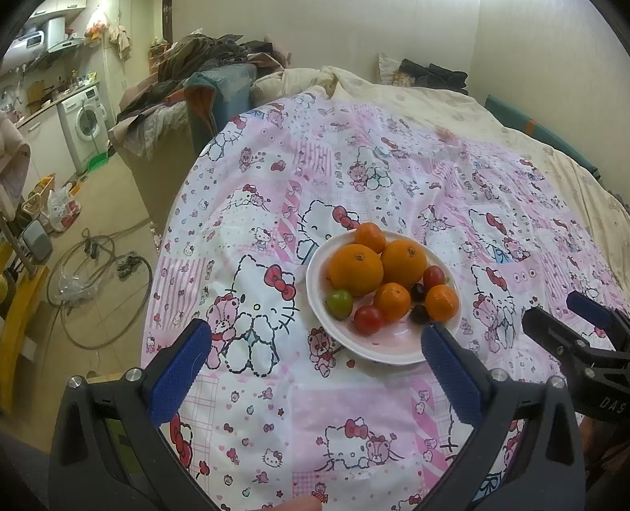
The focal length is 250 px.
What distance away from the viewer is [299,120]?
1.790 ft

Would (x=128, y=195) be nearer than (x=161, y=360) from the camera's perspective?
No

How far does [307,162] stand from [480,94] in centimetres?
159.5

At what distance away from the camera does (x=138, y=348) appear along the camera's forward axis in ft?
2.119

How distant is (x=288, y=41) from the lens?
3.445ft

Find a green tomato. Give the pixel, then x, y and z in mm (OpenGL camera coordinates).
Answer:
(340, 303), at (27, -51, -260)

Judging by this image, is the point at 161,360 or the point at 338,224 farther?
the point at 338,224

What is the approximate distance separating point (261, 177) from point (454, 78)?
1.564 meters

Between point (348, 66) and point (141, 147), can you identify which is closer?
point (141, 147)

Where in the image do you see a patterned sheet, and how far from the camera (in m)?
(354,406), 0.203 m

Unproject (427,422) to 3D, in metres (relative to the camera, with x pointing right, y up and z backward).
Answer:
(0.114, -0.170, -0.189)

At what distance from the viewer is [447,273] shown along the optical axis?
0.302 meters

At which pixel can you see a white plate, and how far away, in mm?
[388,356], 223 mm

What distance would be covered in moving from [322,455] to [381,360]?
107 mm

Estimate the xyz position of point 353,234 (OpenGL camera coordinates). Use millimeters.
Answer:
(53, 29, -338)

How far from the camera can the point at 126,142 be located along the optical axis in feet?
1.651

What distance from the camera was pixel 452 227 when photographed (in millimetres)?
385

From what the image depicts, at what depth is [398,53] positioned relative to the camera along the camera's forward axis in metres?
1.137

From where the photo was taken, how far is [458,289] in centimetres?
28.2

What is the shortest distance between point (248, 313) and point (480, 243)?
387 millimetres
